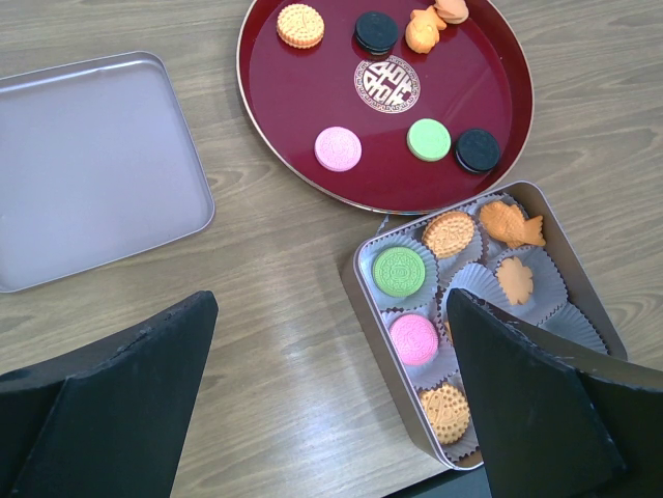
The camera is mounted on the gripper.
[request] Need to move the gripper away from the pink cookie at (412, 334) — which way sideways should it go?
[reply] Left
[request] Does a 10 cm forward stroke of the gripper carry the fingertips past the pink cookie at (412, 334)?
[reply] Yes
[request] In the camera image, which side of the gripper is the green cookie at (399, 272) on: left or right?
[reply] Right
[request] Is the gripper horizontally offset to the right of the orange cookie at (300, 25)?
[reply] Yes
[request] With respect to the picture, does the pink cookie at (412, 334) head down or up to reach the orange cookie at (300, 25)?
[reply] Up
